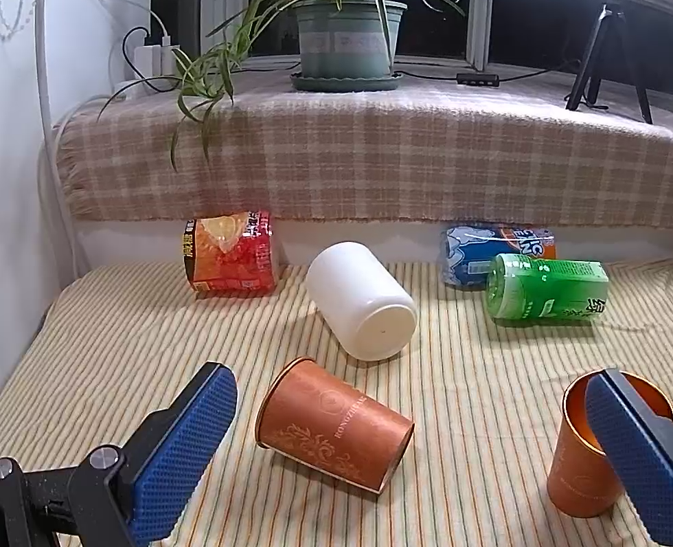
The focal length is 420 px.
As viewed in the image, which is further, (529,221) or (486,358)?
(529,221)

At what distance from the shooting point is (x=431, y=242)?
1.590 ft

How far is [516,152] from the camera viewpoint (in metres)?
0.417

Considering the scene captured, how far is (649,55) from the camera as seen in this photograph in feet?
3.124

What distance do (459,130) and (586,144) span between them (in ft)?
0.504

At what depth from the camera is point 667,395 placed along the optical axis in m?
0.286

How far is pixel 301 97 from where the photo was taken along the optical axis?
1.418 ft

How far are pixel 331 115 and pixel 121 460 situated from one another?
403 millimetres

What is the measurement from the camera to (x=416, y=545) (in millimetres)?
220

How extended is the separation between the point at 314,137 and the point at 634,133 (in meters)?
0.374

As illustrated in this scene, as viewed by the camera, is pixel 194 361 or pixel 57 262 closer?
pixel 194 361

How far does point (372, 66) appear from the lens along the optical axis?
485 millimetres

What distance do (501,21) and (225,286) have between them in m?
1.047

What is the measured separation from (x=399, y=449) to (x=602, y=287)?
0.273 metres

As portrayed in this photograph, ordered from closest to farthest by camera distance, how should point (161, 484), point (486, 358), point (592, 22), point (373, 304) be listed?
point (161, 484) → point (373, 304) → point (486, 358) → point (592, 22)

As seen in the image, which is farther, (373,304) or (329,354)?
(329,354)

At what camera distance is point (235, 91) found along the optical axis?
494mm

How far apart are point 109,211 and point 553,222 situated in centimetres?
55.8

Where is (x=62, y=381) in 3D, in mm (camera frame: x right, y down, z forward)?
(-270, 106, 340)

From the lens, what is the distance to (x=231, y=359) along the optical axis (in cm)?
37.6

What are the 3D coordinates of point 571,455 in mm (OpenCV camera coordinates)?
(126, 104, 194)

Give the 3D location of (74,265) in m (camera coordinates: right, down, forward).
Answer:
(-0.378, -0.006, 0.522)

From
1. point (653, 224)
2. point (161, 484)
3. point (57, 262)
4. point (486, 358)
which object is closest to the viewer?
point (161, 484)
